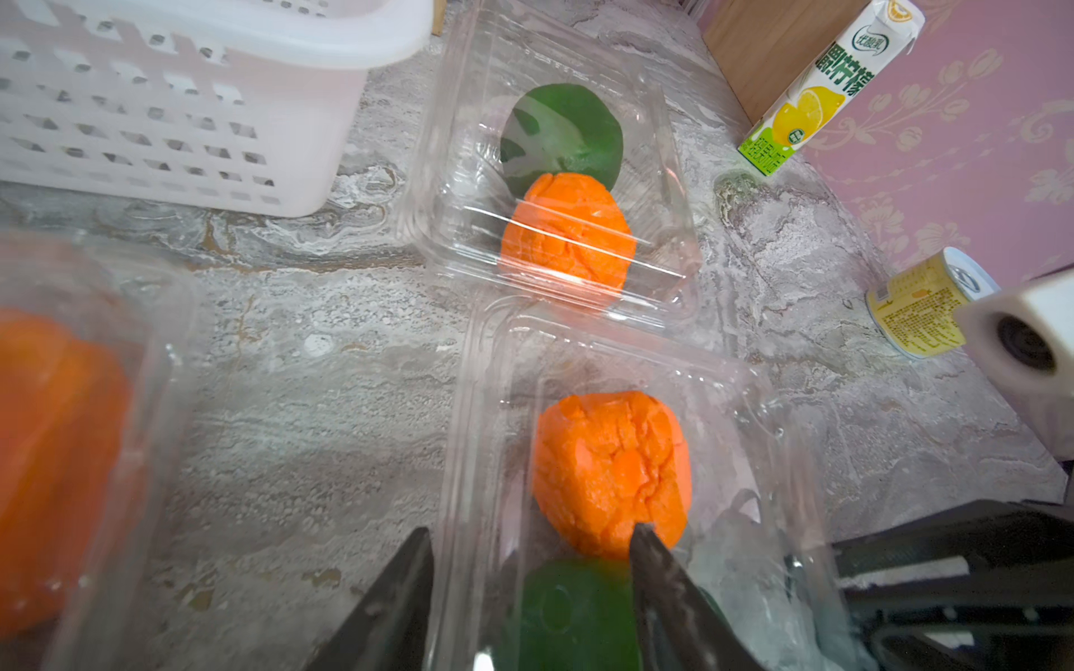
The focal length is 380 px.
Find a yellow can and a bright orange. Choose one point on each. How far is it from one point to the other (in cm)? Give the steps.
Yellow can: at (912, 306), depth ~ 32.7 cm
Bright orange: at (609, 445), depth ~ 13.6 cm
Offset in the image plane ~ 30.8 cm
Depth offset = 32.7 - 13.6 = 19.1 cm
Distance = sqrt(offset in the image plane**2 + depth offset**2) = sqrt(30.8**2 + 19.1**2) = 36.2 cm
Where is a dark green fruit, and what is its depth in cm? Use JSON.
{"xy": [561, 131], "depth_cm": 21.0}
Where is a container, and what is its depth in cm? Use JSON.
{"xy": [512, 52], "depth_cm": 32.5}
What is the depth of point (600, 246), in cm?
18.9
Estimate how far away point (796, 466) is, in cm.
23.4
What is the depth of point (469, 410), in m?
0.173
